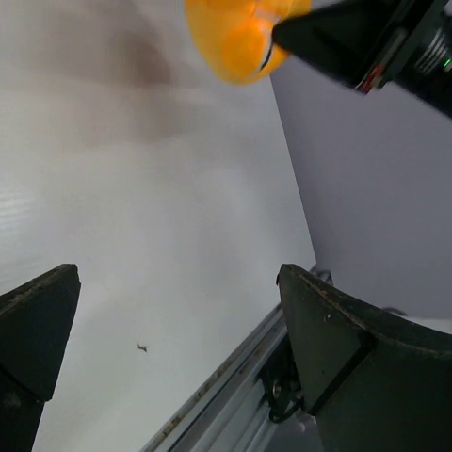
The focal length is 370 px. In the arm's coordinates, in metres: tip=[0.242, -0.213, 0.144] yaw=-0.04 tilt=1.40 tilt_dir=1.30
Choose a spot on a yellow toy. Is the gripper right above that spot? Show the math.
Yellow toy: at (231, 30)
Spot straight below the gripper: (5, 309)
Gap right in the picture ≈ 0.063 m
Gap up in the picture ≈ 0.203 m
Picture right, in the arm's axes = (cos(yaw), sin(yaw)) = (cos(-0.04), sin(-0.04)) = (0.999, -0.040)
Picture up, in the arm's axes = (-sin(yaw), cos(yaw)) = (0.040, 0.999)
Move = gap right * picture right + gap up * picture up = 0.063 * (0.999, -0.040) + 0.203 * (0.040, 0.999) = (0.071, 0.200) m
Target = tip + move = (0.242, -0.213) + (0.071, 0.200) = (0.313, -0.013) m
Length of the move = sqrt(0.071^2 + 0.200^2) = 0.212 m
Lined up (within 0.02 m)? 0.212 >= 0.02, so no
